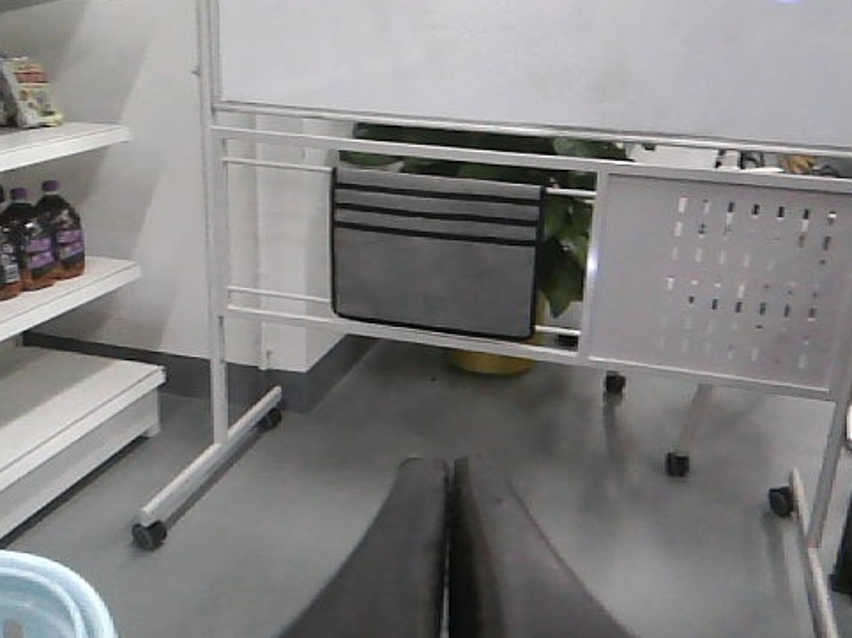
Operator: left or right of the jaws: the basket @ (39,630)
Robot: Easy: left.
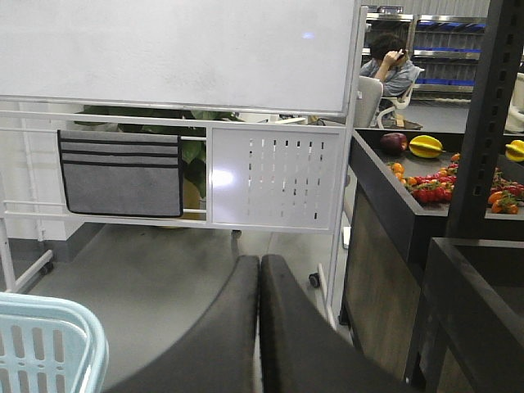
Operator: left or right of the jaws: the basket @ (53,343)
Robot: Easy: left.
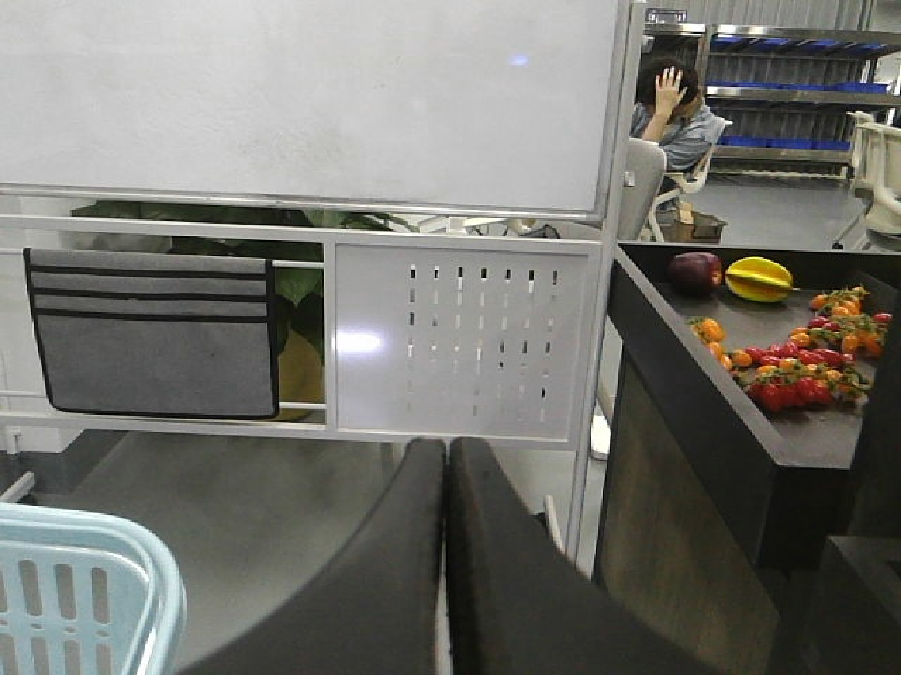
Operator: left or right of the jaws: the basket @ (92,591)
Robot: Easy: left.
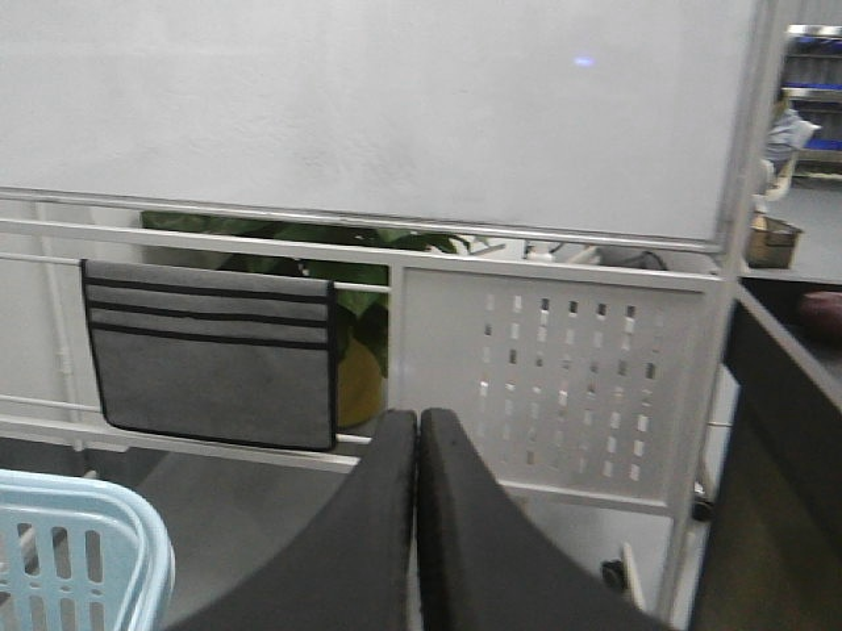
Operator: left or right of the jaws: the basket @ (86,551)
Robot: Easy: left.
